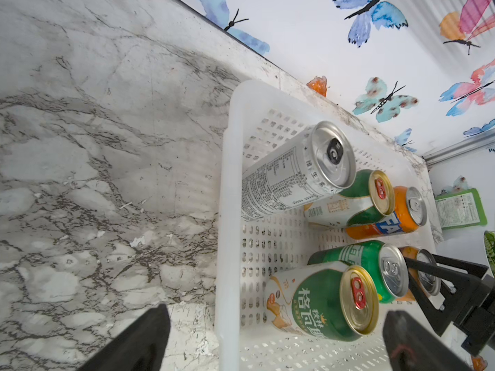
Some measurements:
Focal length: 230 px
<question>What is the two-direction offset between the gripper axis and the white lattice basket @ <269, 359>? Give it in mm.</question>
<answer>Left 6 millimetres and down 144 millimetres</answer>
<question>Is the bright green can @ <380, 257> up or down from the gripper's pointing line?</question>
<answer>Down</answer>
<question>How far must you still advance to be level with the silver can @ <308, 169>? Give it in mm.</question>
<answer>Roughly 100 millimetres</answer>
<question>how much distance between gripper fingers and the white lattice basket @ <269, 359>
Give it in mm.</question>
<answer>Roughly 157 millimetres</answer>
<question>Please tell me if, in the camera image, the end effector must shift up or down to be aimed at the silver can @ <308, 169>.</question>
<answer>Up</answer>
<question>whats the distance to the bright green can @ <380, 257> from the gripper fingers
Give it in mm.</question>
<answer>Roughly 185 millimetres</answer>
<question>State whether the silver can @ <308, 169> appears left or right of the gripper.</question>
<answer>Right</answer>
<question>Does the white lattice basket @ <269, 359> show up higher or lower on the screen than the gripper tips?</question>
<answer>Lower</answer>
